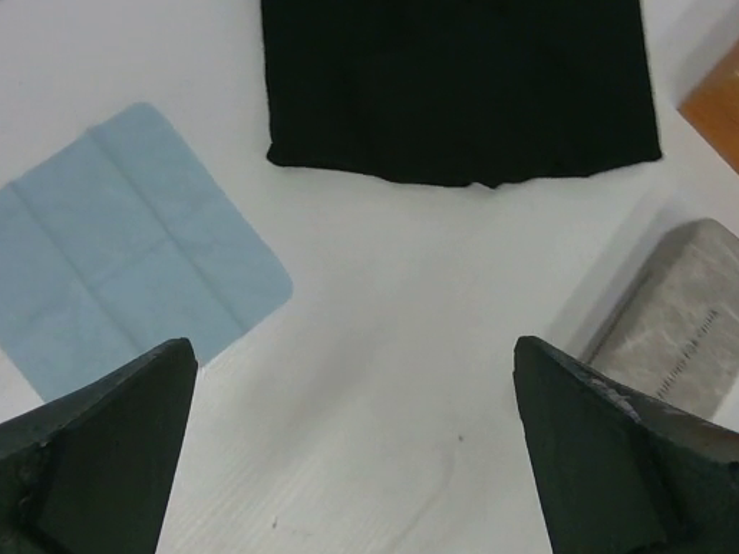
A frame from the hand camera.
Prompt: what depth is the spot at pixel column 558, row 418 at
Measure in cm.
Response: 11.3 centimeters

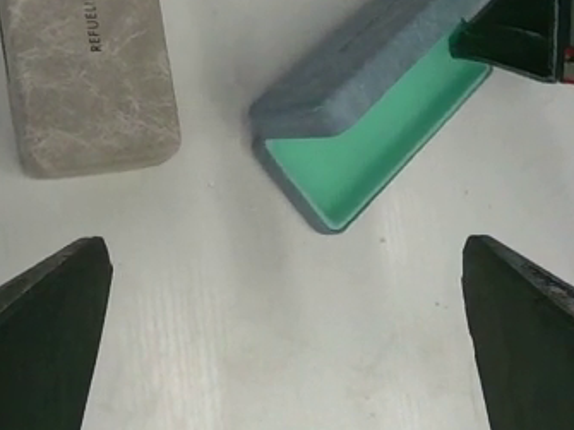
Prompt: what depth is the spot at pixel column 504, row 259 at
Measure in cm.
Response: 12.2 centimeters

